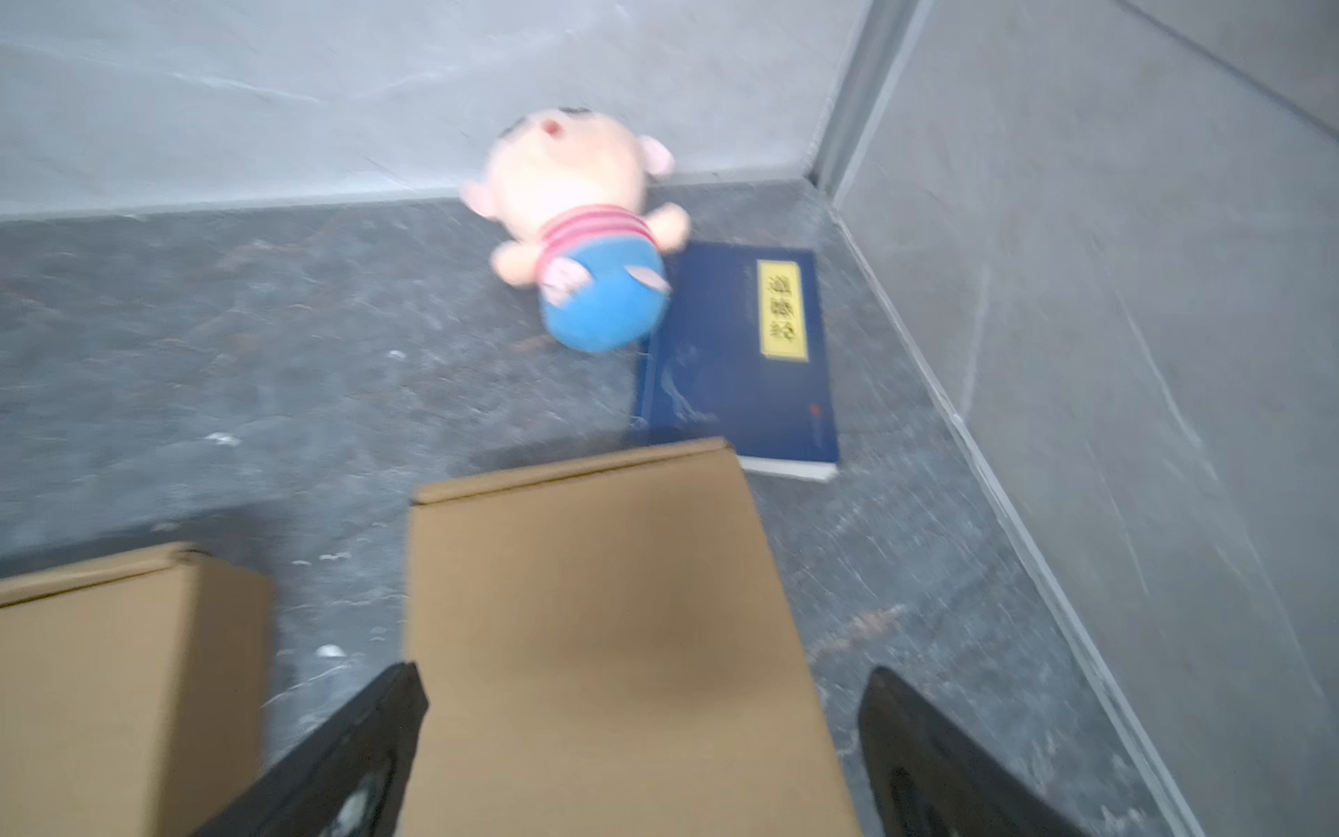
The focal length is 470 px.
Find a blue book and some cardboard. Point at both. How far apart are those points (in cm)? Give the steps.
Blue book: pixel (732, 376), depth ~ 31.6 cm
Cardboard: pixel (602, 637), depth ~ 19.7 cm
Offset across the image ~ 13.7 cm
Depth offset = 31.6 - 19.7 = 11.9 cm
Straight-line distance = sqrt(offset across the image**2 + depth offset**2) = sqrt(13.7**2 + 11.9**2) = 18.1 cm
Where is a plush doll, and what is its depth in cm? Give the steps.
Location: (560, 190)
Edge pixels: (508, 129), (666, 306)
Span in the image = sqrt((666 - 508)**2 + (306 - 129)**2) = 237 px
True span ~ 15.4 cm
Distance = focal length * true span / span in the image = 470 * 15.4 / 237 = 30.5 cm
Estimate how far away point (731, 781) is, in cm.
17.5
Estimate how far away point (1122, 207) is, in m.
0.27
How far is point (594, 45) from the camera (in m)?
0.38
